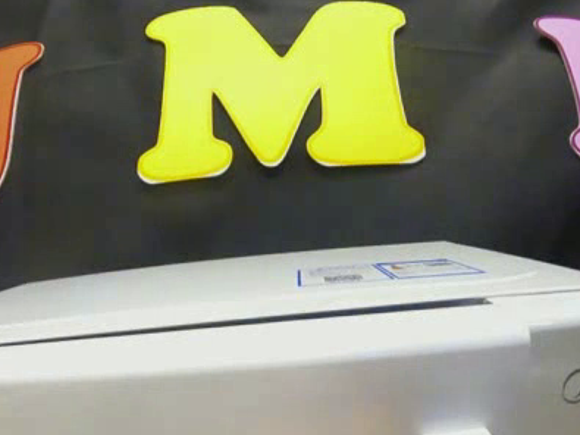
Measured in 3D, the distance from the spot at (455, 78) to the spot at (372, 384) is 24.0 inches.
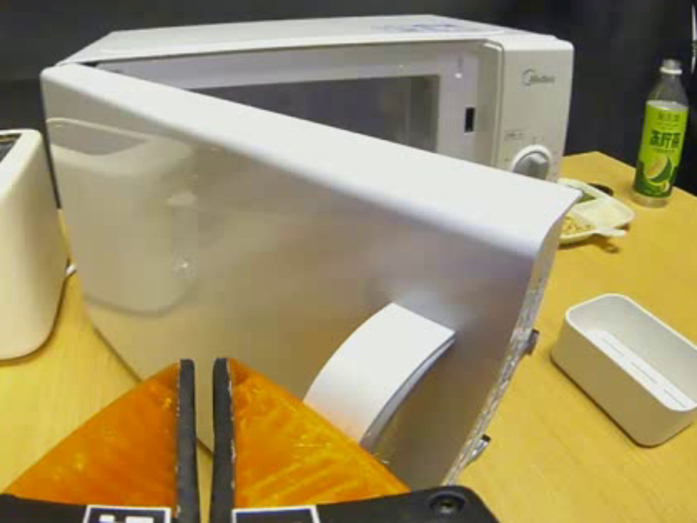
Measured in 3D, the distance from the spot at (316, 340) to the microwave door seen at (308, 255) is 1.4 inches.
